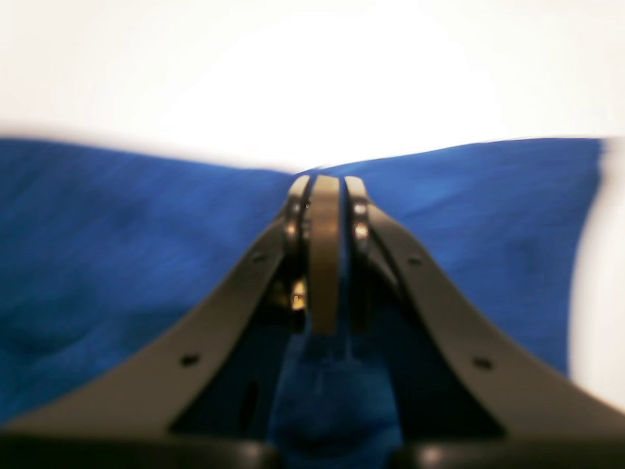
The spot at pixel (239,374) nearer to the lens than the spot at pixel (605,292)? yep
Is the spot at pixel (624,322) less than 13 cm away from where the picture was taken? nope
What depth does the camera see the spot at pixel (152,132) at? around 21.7 cm
I'm checking: the spot at pixel (493,310) further than 30 cm from the camera? nope
Find the distance between the spot at pixel (532,283) and the camera. around 18.5 cm
